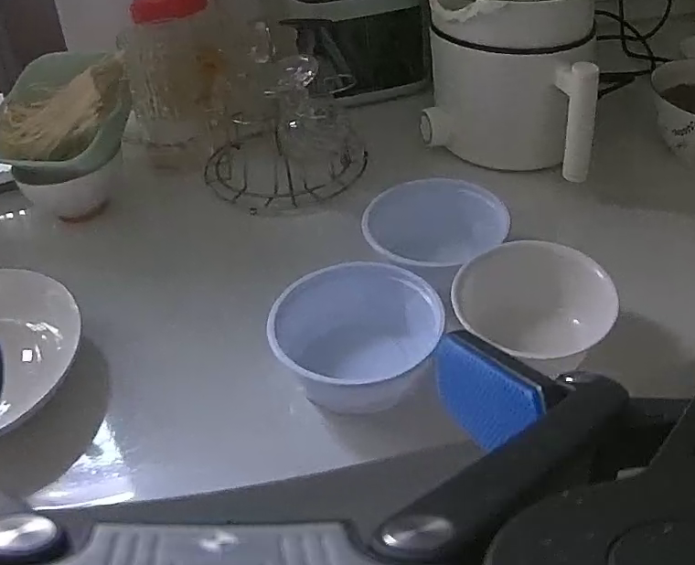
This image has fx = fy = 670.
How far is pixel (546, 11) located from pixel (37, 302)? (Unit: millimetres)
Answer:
500 millimetres
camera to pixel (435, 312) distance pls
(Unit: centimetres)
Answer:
45.0 centimetres
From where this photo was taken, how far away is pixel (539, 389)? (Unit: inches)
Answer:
4.0 inches
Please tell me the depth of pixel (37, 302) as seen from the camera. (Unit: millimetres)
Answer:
505 millimetres
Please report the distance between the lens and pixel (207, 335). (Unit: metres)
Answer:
0.507 metres
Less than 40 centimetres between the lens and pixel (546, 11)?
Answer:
Nope
